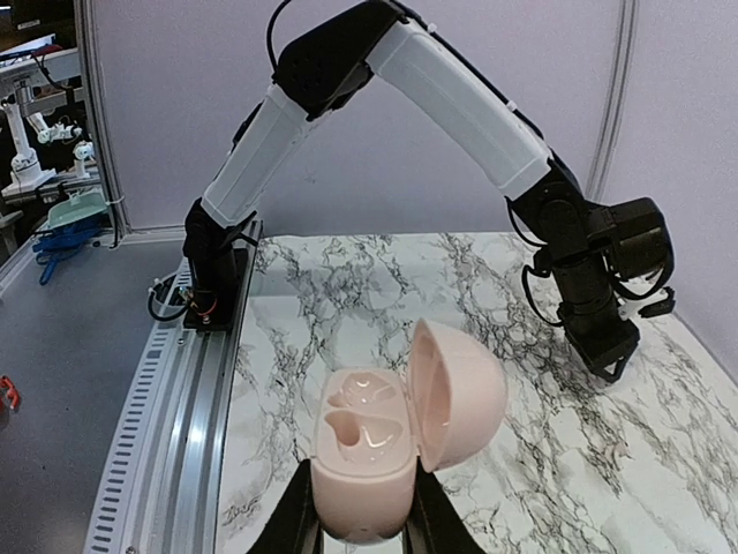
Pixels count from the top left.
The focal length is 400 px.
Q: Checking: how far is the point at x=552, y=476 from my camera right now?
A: About 327 millimeters
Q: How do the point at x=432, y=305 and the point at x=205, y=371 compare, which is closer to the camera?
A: The point at x=205, y=371
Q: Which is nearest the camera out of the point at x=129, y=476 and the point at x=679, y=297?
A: The point at x=129, y=476
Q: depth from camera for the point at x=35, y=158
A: About 938 millimeters
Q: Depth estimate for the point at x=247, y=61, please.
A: About 591 millimeters
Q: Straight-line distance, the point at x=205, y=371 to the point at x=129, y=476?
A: About 158 millimeters
